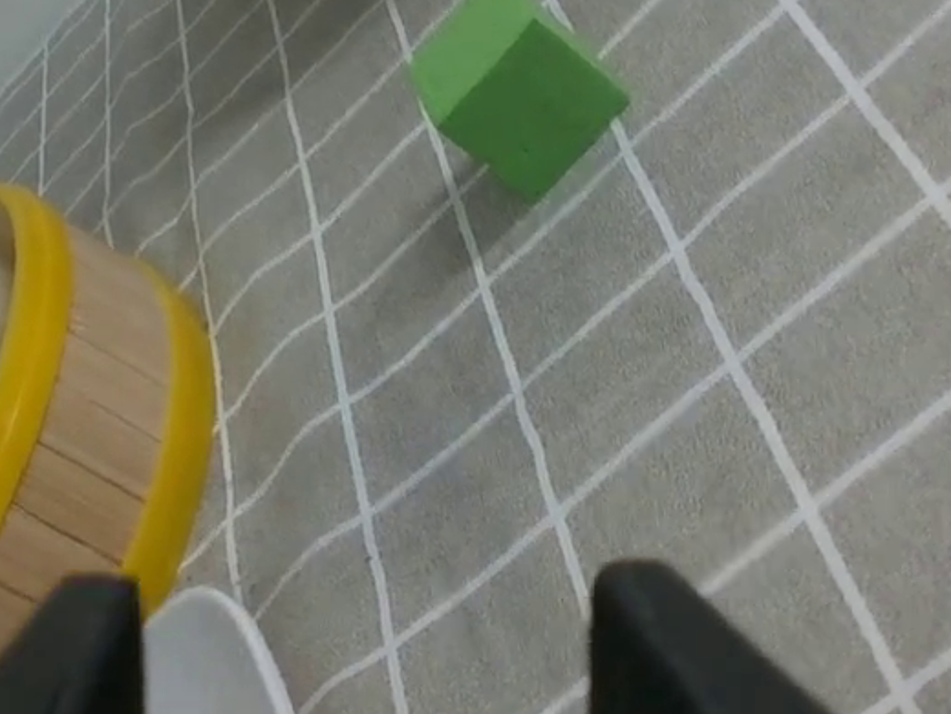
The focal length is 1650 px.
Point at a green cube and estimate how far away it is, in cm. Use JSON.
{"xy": [522, 97], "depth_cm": 38.8}
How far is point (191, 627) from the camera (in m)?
0.376
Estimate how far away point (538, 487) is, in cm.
34.5
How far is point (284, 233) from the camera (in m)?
0.496
